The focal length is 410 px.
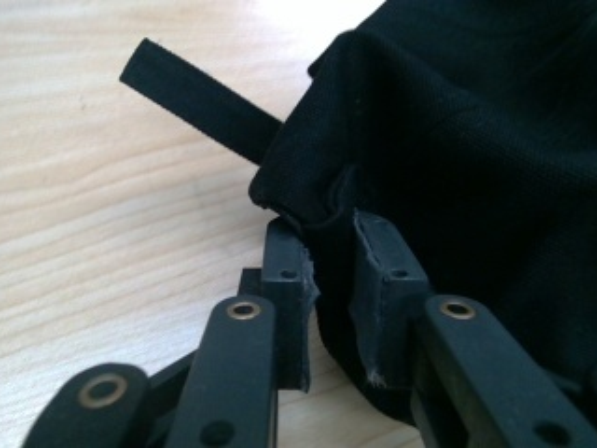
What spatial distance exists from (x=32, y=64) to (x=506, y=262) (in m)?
0.235

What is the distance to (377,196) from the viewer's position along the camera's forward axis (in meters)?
0.132

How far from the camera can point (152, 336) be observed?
14.0 cm

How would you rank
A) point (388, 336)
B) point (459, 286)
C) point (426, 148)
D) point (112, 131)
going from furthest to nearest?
1. point (112, 131)
2. point (459, 286)
3. point (426, 148)
4. point (388, 336)

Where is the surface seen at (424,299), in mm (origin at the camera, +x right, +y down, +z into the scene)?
(24, 14, 77)

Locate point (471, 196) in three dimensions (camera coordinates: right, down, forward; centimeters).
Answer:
(4.6, -0.7, 10.9)

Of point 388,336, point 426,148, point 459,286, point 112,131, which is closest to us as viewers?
point 388,336

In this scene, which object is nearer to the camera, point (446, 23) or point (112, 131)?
point (446, 23)

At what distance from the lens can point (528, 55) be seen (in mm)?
131

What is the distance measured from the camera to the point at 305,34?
0.240 meters

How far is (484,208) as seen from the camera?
0.355 ft

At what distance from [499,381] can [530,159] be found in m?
0.062

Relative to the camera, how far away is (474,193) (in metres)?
0.107

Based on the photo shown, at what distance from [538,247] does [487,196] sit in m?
0.018

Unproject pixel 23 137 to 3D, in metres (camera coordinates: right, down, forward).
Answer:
(-0.126, -0.040, 0.179)

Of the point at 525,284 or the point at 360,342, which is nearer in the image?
the point at 360,342

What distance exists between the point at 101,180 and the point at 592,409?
0.176 metres

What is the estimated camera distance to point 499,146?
0.319 feet

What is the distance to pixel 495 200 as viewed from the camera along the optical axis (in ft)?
0.342

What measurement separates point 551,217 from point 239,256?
0.344 feet

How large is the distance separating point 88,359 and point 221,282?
0.051m

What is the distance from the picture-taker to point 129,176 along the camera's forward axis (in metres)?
0.174
